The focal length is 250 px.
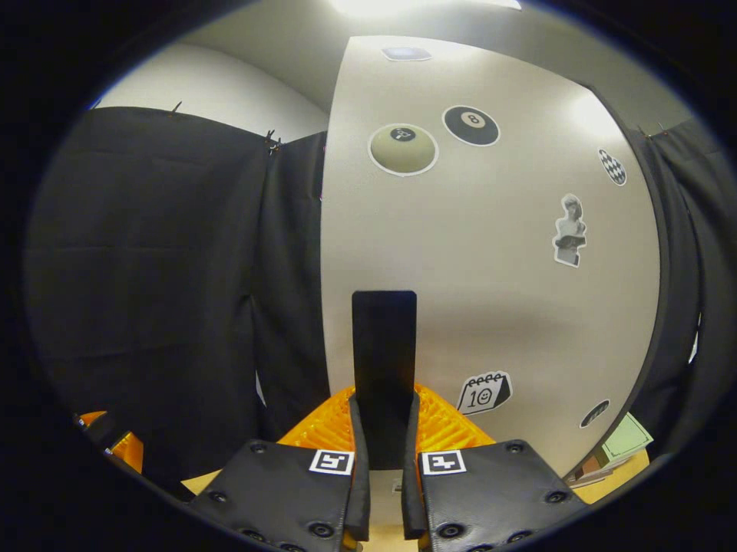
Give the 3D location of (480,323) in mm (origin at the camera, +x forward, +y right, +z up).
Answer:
(142, 72, -35)

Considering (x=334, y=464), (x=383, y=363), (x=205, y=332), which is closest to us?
(x=334, y=464)

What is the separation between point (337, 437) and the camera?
3.11 inches

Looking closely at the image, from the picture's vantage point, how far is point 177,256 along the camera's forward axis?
546 mm

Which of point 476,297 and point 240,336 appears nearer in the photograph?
point 476,297

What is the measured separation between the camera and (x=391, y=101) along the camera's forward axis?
0.463ft

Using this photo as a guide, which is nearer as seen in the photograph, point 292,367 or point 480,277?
point 480,277

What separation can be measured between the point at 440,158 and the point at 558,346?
18.2 cm

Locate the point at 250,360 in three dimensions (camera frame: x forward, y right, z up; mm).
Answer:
(640, -365, -288)

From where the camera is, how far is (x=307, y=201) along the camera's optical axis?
2.263 feet

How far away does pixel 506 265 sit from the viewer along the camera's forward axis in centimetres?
13.9

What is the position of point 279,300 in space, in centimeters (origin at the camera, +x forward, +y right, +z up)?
(63.3, -24.4, -7.6)

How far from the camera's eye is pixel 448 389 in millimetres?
145

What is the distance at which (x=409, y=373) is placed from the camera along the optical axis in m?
0.106

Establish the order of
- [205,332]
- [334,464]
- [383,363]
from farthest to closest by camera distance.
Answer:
[205,332]
[383,363]
[334,464]

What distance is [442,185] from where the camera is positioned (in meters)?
0.140

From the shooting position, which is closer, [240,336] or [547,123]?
[547,123]

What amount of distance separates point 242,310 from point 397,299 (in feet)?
2.250

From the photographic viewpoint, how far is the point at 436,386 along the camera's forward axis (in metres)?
0.145

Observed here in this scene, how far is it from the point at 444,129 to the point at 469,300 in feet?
0.455

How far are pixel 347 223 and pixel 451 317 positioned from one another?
0.302 ft

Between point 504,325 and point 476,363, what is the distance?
0.115 feet
